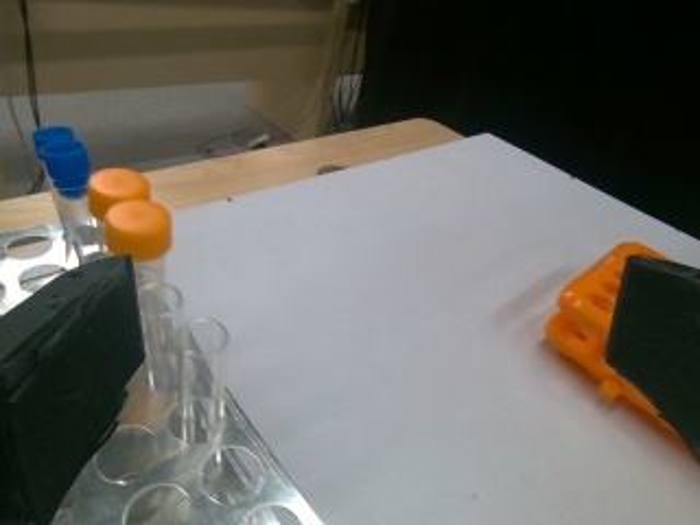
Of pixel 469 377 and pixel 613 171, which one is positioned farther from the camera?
pixel 613 171

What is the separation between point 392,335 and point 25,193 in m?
1.538

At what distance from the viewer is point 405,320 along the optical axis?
0.329 m

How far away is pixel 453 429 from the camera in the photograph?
0.875 feet

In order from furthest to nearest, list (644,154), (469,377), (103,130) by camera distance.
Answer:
(103,130)
(644,154)
(469,377)

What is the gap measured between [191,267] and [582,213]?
1.318 feet

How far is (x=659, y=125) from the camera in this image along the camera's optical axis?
3.416 ft

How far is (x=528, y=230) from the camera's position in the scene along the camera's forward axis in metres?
0.460

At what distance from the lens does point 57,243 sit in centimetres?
21.1

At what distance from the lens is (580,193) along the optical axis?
54.6cm

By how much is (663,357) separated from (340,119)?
6.543ft

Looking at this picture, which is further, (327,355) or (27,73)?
(27,73)

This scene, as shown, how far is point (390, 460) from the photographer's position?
0.797ft

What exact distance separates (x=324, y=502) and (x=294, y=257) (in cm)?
18.3

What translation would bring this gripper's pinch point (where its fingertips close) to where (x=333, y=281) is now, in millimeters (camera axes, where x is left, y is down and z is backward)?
(16, 12, -233)

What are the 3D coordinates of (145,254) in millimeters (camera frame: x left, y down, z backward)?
(66, -2, -149)

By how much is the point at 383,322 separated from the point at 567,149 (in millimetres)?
1072

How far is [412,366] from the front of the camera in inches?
11.68

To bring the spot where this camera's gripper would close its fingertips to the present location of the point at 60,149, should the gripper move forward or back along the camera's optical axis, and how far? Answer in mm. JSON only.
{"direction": "forward", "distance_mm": 67}

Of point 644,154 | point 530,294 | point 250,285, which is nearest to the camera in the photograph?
point 250,285

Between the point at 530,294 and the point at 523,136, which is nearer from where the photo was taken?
the point at 530,294

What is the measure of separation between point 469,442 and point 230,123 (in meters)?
2.088

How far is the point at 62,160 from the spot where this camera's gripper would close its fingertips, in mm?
134

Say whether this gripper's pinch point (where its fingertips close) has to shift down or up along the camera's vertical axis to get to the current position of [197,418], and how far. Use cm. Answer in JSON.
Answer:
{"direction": "down", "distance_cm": 5.1}

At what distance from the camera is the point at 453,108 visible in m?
1.446

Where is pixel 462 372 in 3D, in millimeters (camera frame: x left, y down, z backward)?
(-70, 69, -301)

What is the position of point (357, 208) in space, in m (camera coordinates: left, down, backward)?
(-0.006, -0.048, -0.431)
